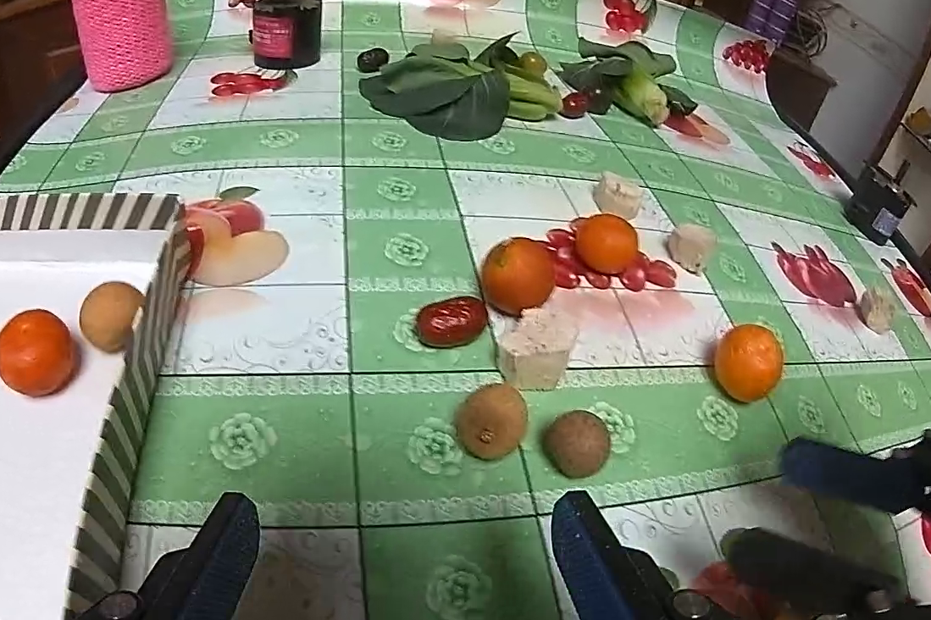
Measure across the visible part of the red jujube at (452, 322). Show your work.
True span ≈ 3.0 cm
Endpoints: (414, 332), (488, 314)
Apparent span = √((488 − 414)² + (332 − 314)²) = 76 px
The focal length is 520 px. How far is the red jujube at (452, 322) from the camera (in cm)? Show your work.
Depth = focal length × true span ÷ apparent span = 520 × 3.0 ÷ 76 = 20.5 cm
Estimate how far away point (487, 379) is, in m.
0.200
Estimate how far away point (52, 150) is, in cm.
28.4
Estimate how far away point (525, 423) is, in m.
0.172
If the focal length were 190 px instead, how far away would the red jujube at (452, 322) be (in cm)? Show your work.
Depth = focal length × true span ÷ apparent span = 190 × 3.0 ÷ 76 = 7.5 cm
